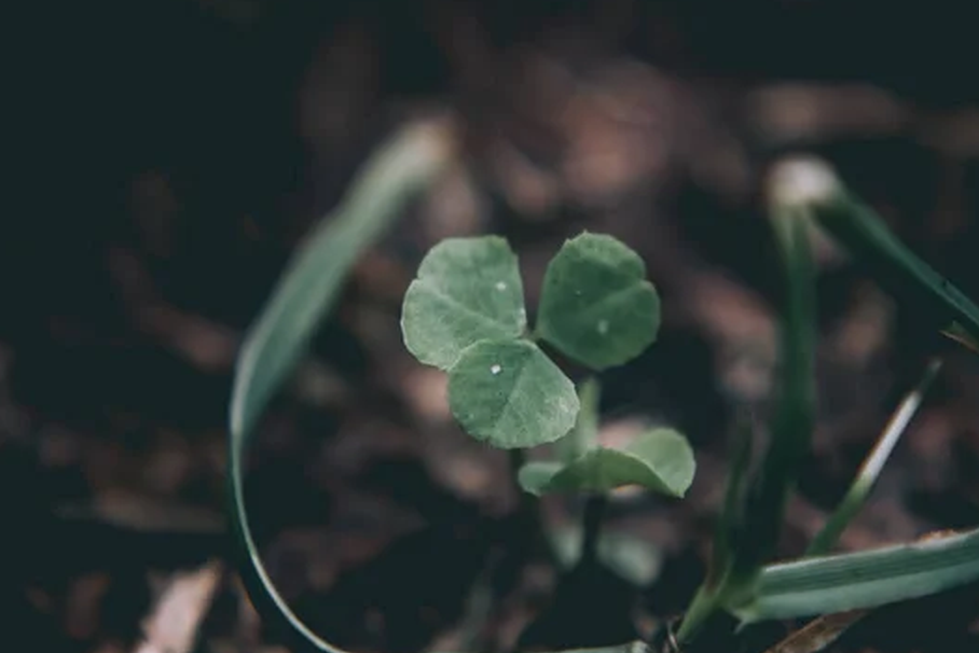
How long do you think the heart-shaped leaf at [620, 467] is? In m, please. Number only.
0.014
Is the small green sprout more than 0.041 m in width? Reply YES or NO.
NO
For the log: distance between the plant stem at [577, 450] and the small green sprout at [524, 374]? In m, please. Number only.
0.012
